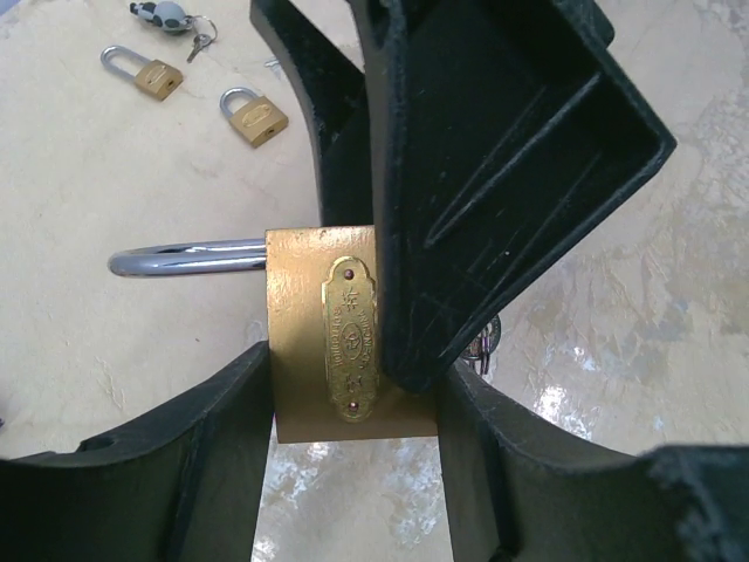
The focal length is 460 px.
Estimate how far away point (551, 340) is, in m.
0.309
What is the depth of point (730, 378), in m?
0.302
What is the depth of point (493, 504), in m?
0.073
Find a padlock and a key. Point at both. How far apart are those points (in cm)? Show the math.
Padlock: at (259, 120), depth ≈ 35.9 cm
Key: at (201, 41), depth ≈ 40.3 cm
Gap across the image ≈ 10.8 cm
Depth gap = 40.3 − 35.9 = 4.4 cm
Distance = √(gap across the image² + depth gap²) = √(10.8² + 4.4²) = 11.7 cm
